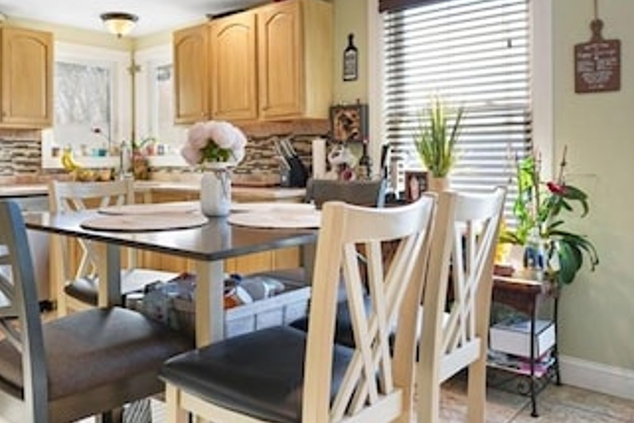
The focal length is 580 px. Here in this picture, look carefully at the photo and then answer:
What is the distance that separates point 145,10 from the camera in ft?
13.9

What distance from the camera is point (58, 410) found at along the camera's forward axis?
1.31 metres

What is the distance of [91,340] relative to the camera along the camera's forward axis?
152 centimetres

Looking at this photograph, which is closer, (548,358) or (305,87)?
(548,358)

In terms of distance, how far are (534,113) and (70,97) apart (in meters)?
3.63

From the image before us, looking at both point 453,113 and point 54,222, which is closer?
point 54,222

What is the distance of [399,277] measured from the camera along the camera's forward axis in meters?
1.35

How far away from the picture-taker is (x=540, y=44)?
3085 mm

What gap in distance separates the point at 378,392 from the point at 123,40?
4.52 m

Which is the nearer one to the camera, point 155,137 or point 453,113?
point 453,113

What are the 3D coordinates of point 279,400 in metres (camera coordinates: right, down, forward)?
(-0.09, 0.39, 1.25)

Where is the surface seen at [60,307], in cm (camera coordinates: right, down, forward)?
(-107, 40, 230)

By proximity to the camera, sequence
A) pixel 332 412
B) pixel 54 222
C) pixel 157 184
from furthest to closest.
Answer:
pixel 157 184
pixel 54 222
pixel 332 412

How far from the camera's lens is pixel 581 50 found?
2966 millimetres

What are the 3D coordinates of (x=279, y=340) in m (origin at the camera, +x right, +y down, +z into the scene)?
(-0.11, 0.33, 1.53)

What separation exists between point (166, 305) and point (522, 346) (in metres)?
1.75

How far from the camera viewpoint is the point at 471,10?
3.30 metres

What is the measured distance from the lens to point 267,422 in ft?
4.13

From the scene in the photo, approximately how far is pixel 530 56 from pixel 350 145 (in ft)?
3.82

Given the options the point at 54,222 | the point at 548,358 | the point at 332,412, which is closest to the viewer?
the point at 332,412

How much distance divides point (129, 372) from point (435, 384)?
2.50 ft

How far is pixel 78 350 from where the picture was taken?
1445 millimetres

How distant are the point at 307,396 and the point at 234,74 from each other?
10.5 ft
